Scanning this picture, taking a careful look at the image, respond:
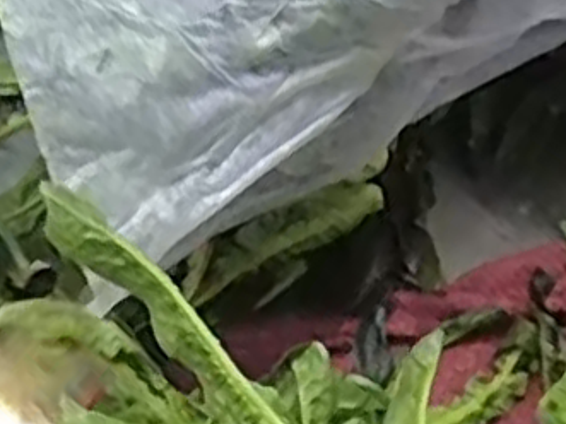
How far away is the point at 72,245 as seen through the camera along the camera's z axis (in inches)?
15.55

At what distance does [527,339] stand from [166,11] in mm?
270

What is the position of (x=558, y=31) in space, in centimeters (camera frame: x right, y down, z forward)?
(15.4, -10.0, 57.5)

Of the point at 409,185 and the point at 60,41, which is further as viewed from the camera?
the point at 409,185

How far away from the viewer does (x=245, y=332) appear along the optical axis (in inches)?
22.57

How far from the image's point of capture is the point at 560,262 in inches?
23.66

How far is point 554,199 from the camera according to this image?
2.501 feet

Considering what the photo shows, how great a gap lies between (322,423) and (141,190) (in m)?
0.118

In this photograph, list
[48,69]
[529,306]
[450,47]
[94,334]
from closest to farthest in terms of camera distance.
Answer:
[94,334] → [48,69] → [450,47] → [529,306]

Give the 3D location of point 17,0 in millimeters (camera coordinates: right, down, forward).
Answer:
(-105, -83, 417)

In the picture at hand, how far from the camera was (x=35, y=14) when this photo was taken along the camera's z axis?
417mm

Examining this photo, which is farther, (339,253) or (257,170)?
(339,253)

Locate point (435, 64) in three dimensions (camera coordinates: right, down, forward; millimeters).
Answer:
(77, -74, 524)

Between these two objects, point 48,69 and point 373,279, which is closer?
point 48,69

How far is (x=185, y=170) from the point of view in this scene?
0.440 metres

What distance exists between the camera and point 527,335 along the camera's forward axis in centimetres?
56.4

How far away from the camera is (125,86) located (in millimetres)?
421

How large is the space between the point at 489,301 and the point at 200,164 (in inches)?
8.46

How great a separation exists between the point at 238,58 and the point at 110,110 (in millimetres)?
57

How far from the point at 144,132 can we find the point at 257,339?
183 millimetres

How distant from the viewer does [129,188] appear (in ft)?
1.415

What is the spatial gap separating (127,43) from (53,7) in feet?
0.105

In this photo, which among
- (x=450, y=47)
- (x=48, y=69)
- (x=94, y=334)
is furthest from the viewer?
(x=450, y=47)
